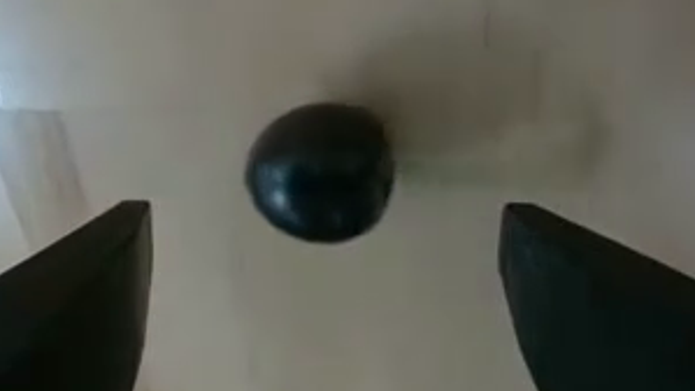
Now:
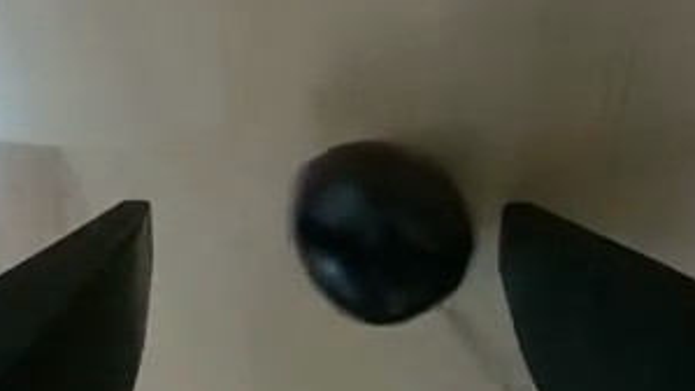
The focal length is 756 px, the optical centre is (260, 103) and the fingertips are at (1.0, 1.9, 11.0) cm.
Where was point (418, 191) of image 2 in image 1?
[349, 133]
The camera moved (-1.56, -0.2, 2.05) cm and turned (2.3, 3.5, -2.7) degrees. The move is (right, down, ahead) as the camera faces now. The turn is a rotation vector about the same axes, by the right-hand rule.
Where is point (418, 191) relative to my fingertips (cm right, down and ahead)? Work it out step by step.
In image 1: (349, 133)
Lens distortion: small
Without the rotation = (349, 133) rotated by (-2.3, -3.5, 2.7) degrees = (300, 166)
Parallax in x = 300 - 418 = -118 px
Pixels from centre = 300 - 260 = 40 px
Depth = (focal length · move right - pixels from centre · move ahead) / parallax = (756 · (-1.56) - 40 · 2.05) / (-118) = (-1179.36 - 82) / (-118) = -1261.36 / (-118) = 10.7 cm
Right of the camera = (x - centre x) · depth / focal length = (418 - 260) · 10.7 / 756 = 2.2 cm
Down from the camera = (y - centre y) · depth / focal length = (191 - 103) · 10.7 / 756 = 1.2 cm
Offset = (right, down, depth) - fingertips = (2.2, 1.2, 10.7) - (1.0, 1.9, 11.0) = (1.2, -0.7, -0.3) cm
Between the fingers? yes
